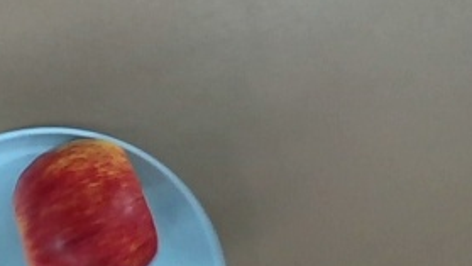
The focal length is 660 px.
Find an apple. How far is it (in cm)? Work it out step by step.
Location: (88, 236)
Endpoints: (20, 237), (142, 196)
Apparent size = sqrt((142 - 20)^2 + (237 - 196)^2) = 129 px
Physical size ≈ 5.9 cm
Distance = focal length * physical size / apparent size = 660 * 5.9 / 129 = 30.2 cm
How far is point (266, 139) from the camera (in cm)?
41.9
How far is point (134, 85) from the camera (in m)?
0.38
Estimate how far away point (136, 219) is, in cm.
30.7
